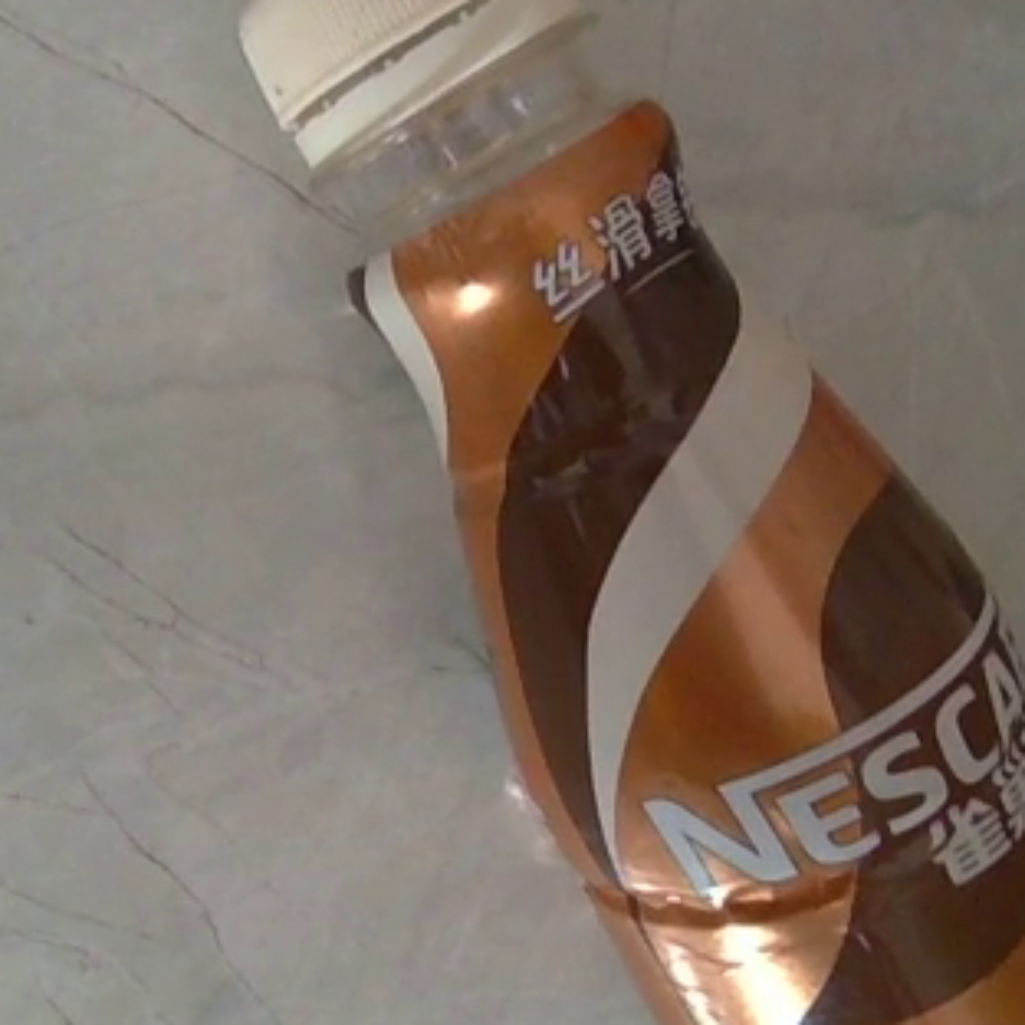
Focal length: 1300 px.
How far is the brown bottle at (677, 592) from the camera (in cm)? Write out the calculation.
Actual size ≈ 4.8 cm
Edge pixels: (496, 694), (898, 470)
Size in pixels = sqrt((898 - 496)^2 + (694 - 470)^2) = 460 px
Depth = focal length * actual size / size in pixels = 1300 * 4.8 / 460 = 13.6 cm
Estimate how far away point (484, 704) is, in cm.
17.7
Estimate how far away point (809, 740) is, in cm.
12.6
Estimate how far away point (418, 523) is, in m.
0.167
